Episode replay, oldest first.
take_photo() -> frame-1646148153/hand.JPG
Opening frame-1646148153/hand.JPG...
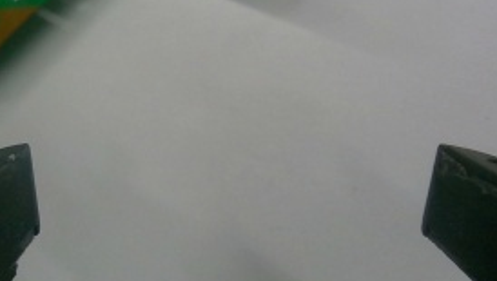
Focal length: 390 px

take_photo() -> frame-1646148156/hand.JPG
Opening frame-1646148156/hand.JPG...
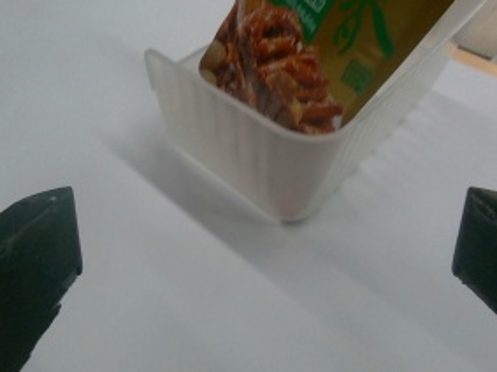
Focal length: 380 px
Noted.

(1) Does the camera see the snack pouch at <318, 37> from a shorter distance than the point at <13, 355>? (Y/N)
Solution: N
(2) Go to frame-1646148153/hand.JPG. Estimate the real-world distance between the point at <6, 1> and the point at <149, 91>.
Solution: Approximately 108mm.
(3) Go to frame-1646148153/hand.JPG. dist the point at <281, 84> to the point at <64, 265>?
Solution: About 130mm, straight-line.
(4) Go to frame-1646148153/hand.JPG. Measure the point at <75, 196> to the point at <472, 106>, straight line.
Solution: Best guess: 187mm.
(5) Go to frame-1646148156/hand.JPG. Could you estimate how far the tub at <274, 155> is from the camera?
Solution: Roughly 193mm from the viewpoint.
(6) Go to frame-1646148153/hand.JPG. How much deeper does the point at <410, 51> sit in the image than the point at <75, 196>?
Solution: The point at <410, 51> is farther by 57mm.
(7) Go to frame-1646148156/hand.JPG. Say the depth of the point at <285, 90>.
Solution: It's 227mm away.
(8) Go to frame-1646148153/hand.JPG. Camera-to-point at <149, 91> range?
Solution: Close to 195mm.
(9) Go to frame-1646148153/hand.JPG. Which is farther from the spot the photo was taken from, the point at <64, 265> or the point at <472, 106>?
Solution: The point at <472, 106> lies farther out.
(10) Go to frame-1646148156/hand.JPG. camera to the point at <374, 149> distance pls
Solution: Estimated at 297mm.
